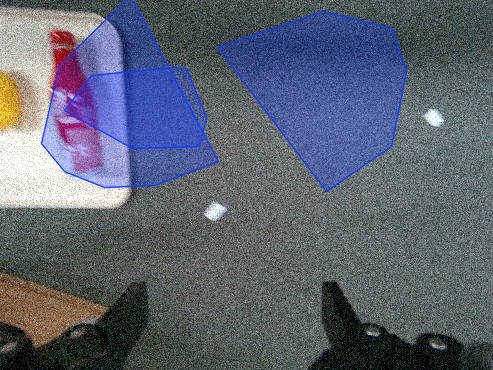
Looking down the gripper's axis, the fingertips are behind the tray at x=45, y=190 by 29.5 cm.
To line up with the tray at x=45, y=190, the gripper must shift left.
